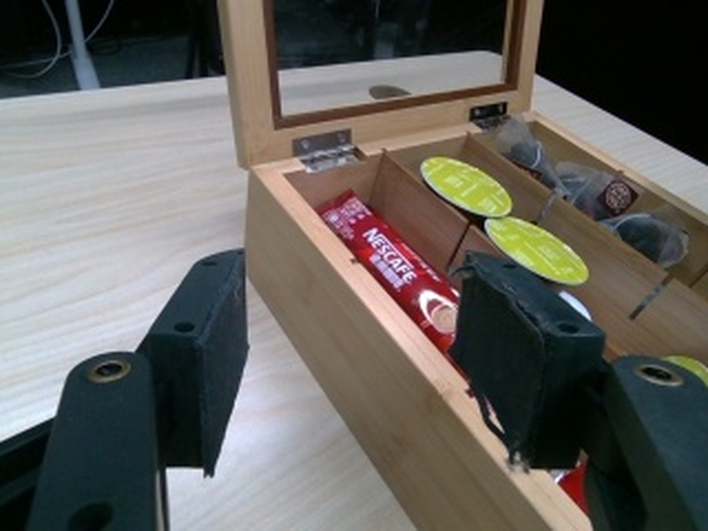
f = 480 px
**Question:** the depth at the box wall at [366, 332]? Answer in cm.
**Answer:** About 19.2 cm

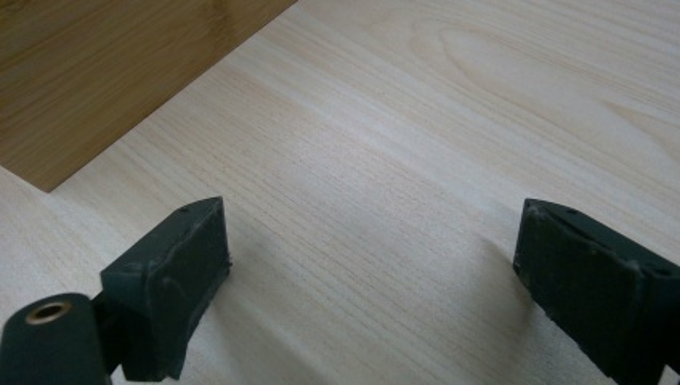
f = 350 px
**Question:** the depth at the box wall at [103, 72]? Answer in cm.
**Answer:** About 10.6 cm

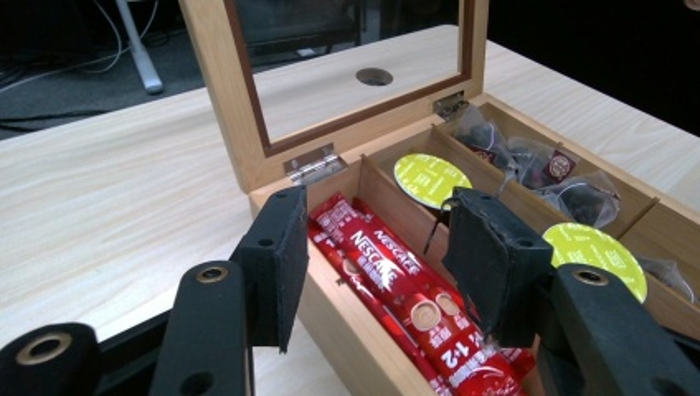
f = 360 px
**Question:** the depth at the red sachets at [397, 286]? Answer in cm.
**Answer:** About 19.4 cm

